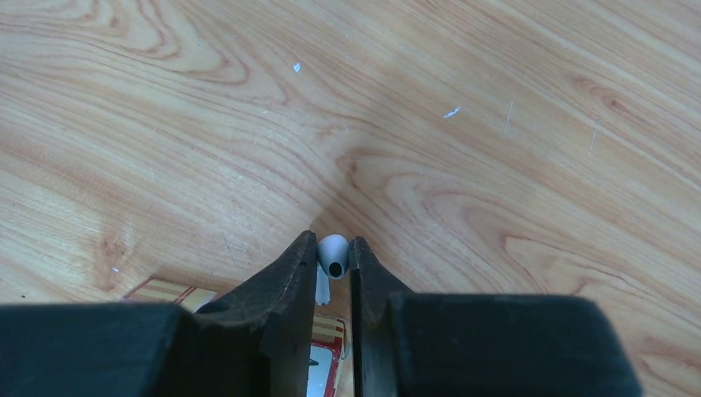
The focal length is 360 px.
### Does pixel (38, 198) sit beyond the 30 cm mark from the camera? True or false?
false

### How much distance separates the camera from pixel (645, 54)? (in cm) A rough figure will do.
Somewhere near 14 cm.

### What's the camera's distance to pixel (457, 15)? (in cm) A rough figure will do.
Depth: 14 cm.

### How far from pixel (130, 74) is pixel (67, 117)? (in cm) A rough figure will do.
Around 3 cm.

